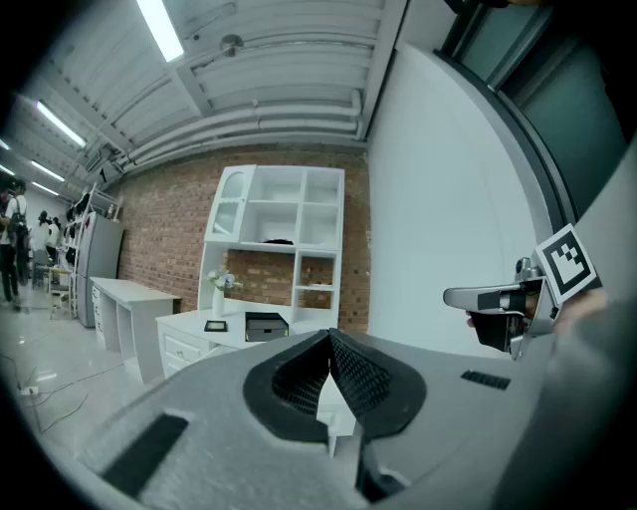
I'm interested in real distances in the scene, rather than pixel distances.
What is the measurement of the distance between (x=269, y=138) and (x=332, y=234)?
1.361m

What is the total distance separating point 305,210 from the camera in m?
1.074

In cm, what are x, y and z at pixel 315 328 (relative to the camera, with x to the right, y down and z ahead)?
(-3.7, 44.6, 86.1)

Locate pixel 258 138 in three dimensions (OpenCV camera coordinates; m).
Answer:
(-0.721, -1.332, 1.405)

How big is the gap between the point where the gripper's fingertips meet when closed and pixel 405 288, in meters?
0.763

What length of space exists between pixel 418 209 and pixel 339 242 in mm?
501

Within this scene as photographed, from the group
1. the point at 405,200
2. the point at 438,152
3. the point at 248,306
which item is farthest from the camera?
the point at 248,306

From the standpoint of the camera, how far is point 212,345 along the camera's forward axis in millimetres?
532

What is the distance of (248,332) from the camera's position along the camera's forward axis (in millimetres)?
573

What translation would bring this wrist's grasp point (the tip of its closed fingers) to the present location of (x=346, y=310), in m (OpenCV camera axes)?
(0.202, 0.400, 1.071)

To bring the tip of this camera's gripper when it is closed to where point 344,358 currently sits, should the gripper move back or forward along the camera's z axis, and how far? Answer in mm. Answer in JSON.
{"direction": "back", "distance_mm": 26}

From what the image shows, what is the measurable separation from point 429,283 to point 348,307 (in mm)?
743

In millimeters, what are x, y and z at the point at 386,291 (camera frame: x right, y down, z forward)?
(431, 240, 931)

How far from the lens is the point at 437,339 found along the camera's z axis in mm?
444

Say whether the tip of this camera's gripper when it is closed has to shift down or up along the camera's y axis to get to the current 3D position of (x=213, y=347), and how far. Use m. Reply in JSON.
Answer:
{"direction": "down", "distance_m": 0.364}

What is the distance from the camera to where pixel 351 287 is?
121.4 cm

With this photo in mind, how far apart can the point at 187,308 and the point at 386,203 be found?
1993mm

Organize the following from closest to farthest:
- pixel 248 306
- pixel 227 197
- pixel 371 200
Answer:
1. pixel 227 197
2. pixel 248 306
3. pixel 371 200

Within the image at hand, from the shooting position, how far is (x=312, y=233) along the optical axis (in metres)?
1.210

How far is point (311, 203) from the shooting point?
39.73 inches

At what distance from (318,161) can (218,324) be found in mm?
1608

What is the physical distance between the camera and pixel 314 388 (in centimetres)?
8.1

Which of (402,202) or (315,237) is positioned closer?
(402,202)

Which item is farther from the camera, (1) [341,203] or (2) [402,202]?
(1) [341,203]

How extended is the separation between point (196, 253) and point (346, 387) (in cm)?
169.2

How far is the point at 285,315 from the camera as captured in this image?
107.3 cm

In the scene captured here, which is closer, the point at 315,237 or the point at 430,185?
the point at 430,185
